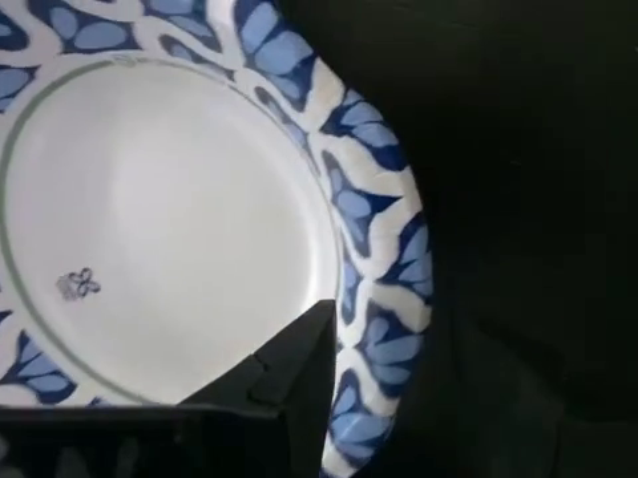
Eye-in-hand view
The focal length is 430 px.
Q1. How far away does the point at (456, 430) sit from the point where this was shot, in mm? A rough figure will do. Leave out the unit.
A1. 175

Q2. Guess how far the point at (319, 340) is from the lens. I need it in mm. A rough figure will do. Leave out the unit.
A2. 81

Q3. Depth estimate for the point at (433, 150), please. I need it in mm. A rough figure will do. Leave out the unit.
A3. 147

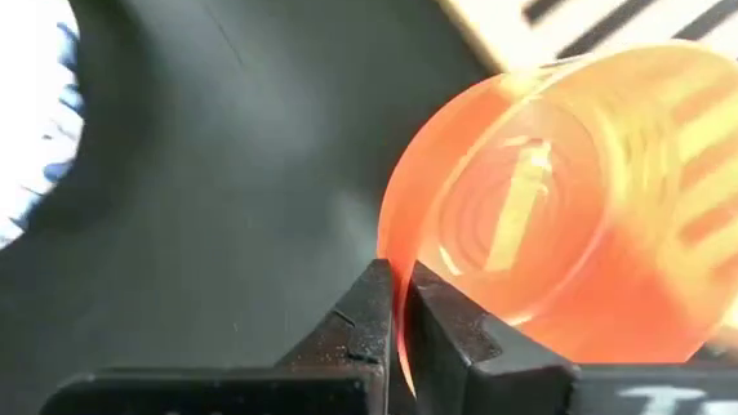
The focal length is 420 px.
Q4. How far away does the point at (576, 161) sit from the point where this was shot, in mm? A rough figure will do. Leave out the unit.
A4. 145

Q5. Guess how far the point at (498, 163) is from the lens. I need it in mm. A rough figure will do. Leave out the unit.
A5. 141

Q6. Depth estimate for the point at (325, 329), please. I need it in mm. A rough figure will do. Leave out the unit.
A6. 69

